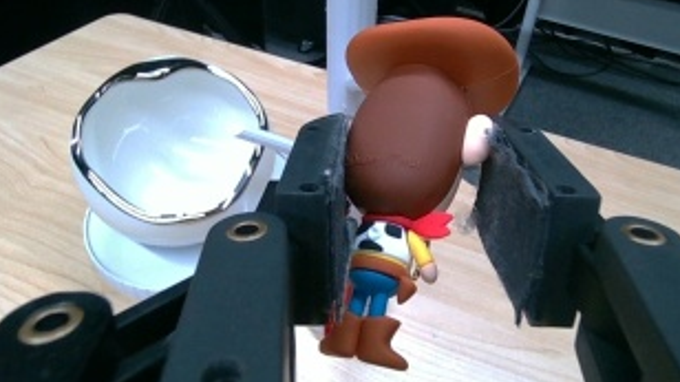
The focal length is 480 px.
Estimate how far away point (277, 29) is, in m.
1.57
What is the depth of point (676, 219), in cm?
40.4
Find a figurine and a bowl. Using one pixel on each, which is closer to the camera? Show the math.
Figurine: at (431, 65), depth ≈ 10.8 cm
Bowl: at (168, 173), depth ≈ 37.4 cm
Depths: 10.8 < 37.4
Closer: figurine
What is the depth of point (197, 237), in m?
0.32
